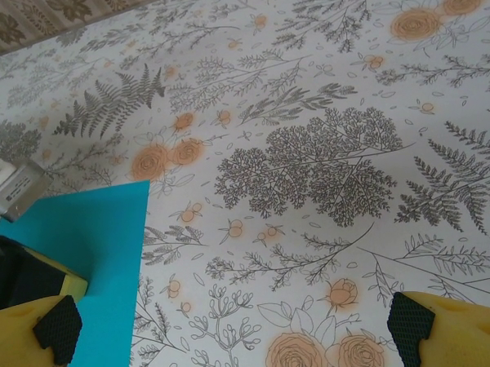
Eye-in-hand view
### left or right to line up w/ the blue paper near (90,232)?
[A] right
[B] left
[B]

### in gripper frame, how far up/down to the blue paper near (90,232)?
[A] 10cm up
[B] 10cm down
[B]

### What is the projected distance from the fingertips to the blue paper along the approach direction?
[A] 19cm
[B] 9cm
[A]

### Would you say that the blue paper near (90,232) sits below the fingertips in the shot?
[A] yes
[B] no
[B]

